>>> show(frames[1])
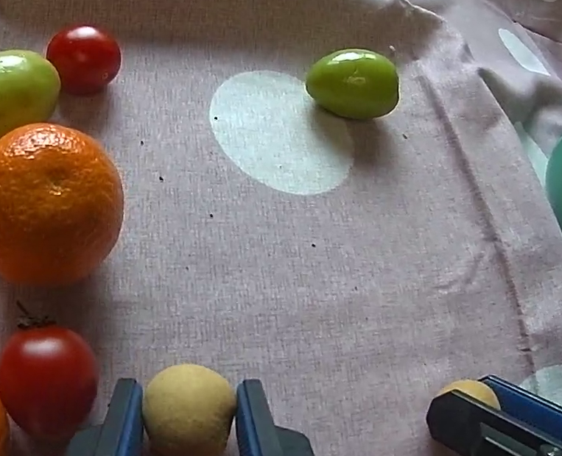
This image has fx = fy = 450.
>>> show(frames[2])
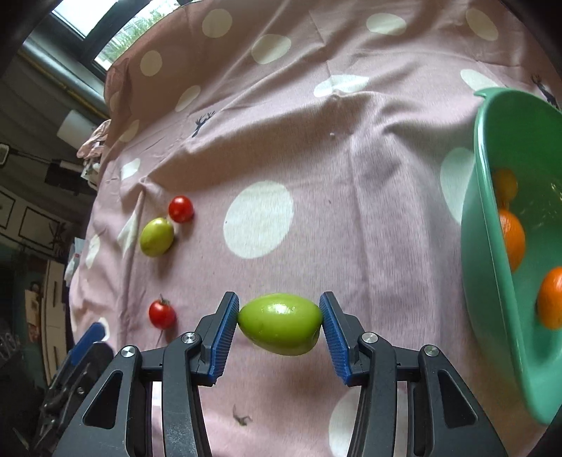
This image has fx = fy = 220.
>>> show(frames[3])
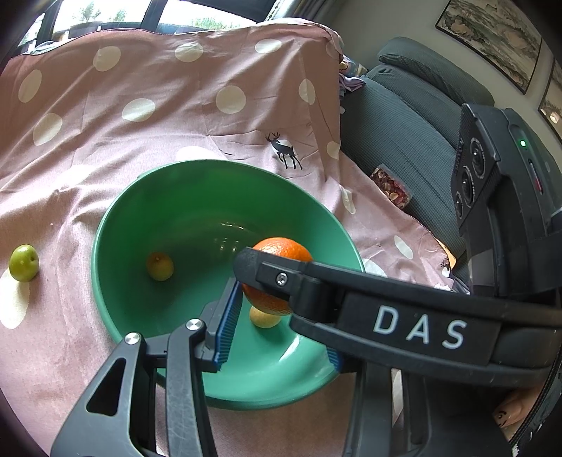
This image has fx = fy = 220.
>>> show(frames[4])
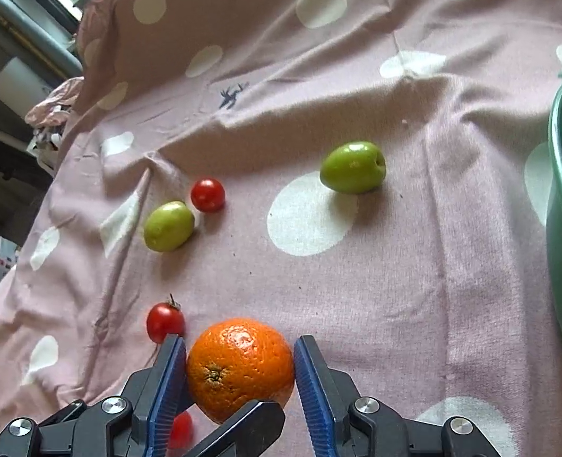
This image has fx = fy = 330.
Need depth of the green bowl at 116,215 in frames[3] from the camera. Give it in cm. 12 centimeters
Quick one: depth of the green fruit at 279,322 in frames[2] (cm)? 10 centimeters
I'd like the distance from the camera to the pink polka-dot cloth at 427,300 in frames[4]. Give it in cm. 16 centimeters
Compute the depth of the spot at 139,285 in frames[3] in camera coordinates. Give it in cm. 14 centimeters
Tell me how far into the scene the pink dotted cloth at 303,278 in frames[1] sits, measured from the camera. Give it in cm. 16 centimeters
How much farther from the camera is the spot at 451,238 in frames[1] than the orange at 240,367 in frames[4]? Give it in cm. 10 centimeters
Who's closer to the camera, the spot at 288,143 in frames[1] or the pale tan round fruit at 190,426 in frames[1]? the pale tan round fruit at 190,426 in frames[1]
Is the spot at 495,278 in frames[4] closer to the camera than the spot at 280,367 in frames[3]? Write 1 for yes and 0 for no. 1
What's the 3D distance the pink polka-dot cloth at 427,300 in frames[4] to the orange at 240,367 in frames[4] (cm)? 11 centimeters
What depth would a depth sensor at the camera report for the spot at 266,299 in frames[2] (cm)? 12 centimeters
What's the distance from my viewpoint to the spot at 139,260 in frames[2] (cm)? 21 centimeters
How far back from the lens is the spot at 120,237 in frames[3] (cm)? 12 centimeters
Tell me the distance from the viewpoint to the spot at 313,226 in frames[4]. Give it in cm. 23 centimeters
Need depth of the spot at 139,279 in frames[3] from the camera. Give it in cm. 14 centimeters
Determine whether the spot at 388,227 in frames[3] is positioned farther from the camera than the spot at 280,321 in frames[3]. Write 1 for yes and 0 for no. 1
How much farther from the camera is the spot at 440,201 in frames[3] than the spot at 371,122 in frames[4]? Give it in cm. 25 centimeters
